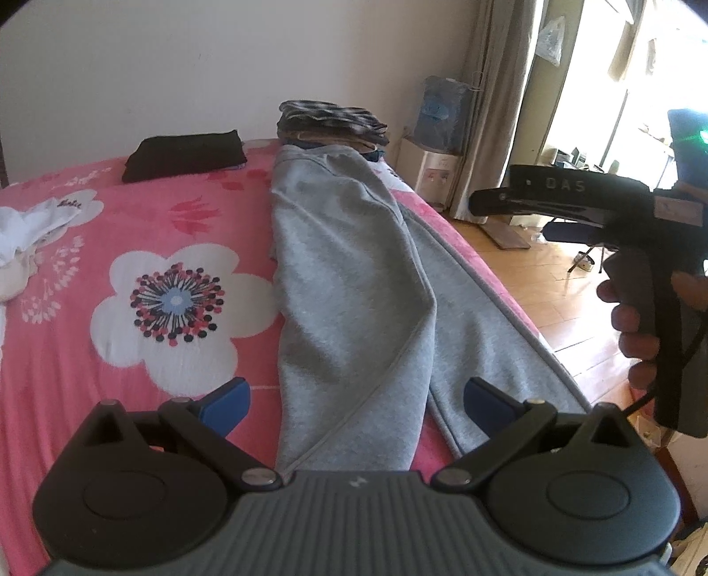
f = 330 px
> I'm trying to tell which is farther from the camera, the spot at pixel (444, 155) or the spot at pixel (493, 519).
From the camera's viewpoint, the farther of the spot at pixel (444, 155) and the spot at pixel (493, 519) is the spot at pixel (444, 155).
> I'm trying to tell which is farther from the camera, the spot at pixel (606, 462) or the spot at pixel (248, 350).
From the camera's viewpoint, the farther of the spot at pixel (606, 462) and the spot at pixel (248, 350) is the spot at pixel (248, 350).
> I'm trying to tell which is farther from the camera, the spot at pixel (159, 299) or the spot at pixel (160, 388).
From the camera's viewpoint, the farther of the spot at pixel (159, 299) and the spot at pixel (160, 388) is the spot at pixel (159, 299).
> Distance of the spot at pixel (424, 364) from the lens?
From the lens, the spot at pixel (424, 364) is about 12.3 inches away.
